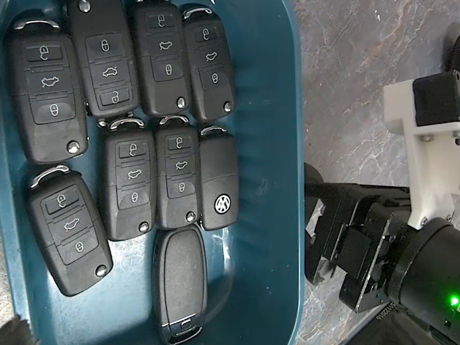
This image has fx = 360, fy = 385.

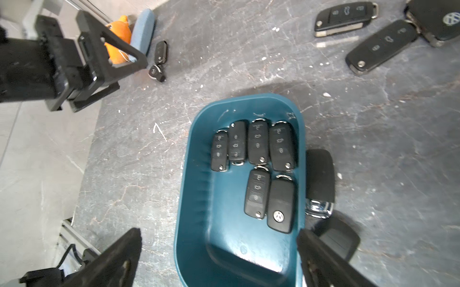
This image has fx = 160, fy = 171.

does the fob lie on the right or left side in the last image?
right

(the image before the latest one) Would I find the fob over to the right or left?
left

